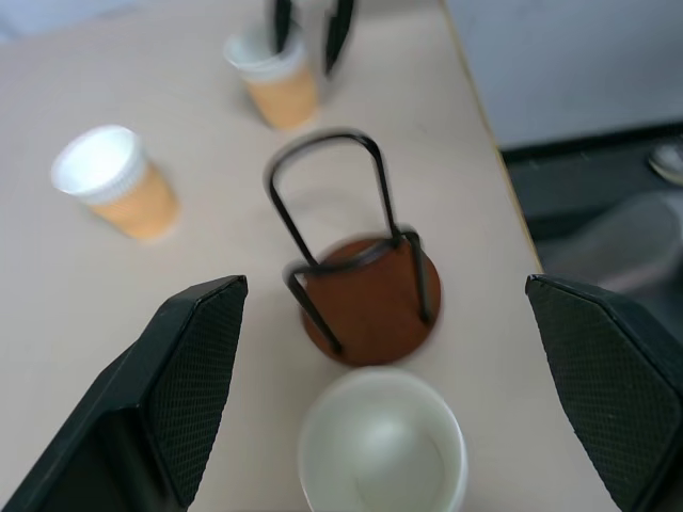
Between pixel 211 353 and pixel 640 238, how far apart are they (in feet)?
1.490

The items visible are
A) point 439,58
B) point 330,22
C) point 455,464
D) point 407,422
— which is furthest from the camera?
point 439,58

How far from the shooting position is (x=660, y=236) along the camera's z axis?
392mm

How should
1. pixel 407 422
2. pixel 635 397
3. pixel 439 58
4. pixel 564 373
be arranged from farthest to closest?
pixel 439 58 → pixel 407 422 → pixel 564 373 → pixel 635 397

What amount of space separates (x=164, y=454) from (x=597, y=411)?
7.4 cm

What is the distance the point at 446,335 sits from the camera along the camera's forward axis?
0.941 ft

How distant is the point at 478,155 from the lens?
36.2 cm

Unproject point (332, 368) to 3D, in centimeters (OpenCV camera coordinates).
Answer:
(-0.6, 7.5, 28.6)

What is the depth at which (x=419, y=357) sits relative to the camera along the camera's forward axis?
0.282 metres

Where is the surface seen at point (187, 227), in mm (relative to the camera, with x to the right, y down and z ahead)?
(-143, -28, 388)

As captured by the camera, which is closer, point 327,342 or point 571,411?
point 571,411

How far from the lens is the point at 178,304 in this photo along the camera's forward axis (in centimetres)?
7.7

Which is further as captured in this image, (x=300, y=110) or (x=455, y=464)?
(x=300, y=110)

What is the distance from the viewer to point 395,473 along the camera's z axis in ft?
0.805

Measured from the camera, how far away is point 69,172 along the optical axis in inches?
13.89

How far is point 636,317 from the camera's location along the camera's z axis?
2.82 inches

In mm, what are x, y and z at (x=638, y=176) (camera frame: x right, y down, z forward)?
(718, -197, 1004)

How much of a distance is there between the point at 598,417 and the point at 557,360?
0.052ft

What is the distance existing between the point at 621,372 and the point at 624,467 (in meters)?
0.015

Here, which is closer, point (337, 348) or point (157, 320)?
point (157, 320)

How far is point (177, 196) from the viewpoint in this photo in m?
0.410
